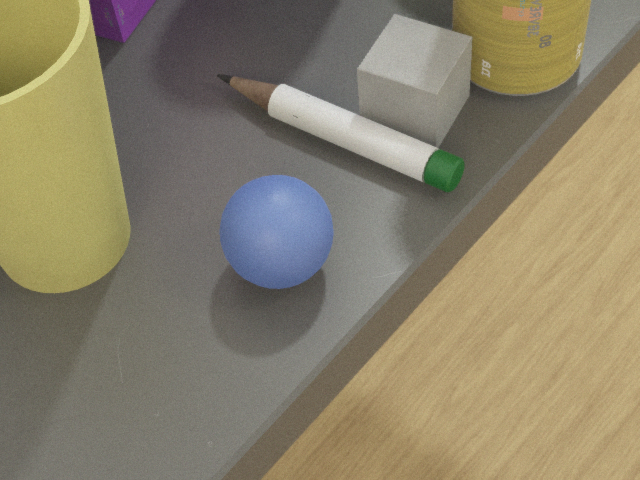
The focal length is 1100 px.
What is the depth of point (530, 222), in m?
1.203
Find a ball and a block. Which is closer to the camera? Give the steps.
Ball: pixel (276, 231), depth ≈ 36.5 cm
Block: pixel (415, 79), depth ≈ 40.6 cm
Comparison: 36.5 < 40.6
Closer to the camera: ball
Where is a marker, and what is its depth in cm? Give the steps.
Position in the image: (354, 132)
Edges: (332, 142), (346, 110)
Size in pixels = √((346 - 332)² + (142 - 110)²) = 35 px
Actual size ≈ 1.3 cm
Depth = focal length × actual size / size in pixels = 1100 × 1.3 / 35 = 40.9 cm
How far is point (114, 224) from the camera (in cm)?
39.1
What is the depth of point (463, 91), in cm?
43.2
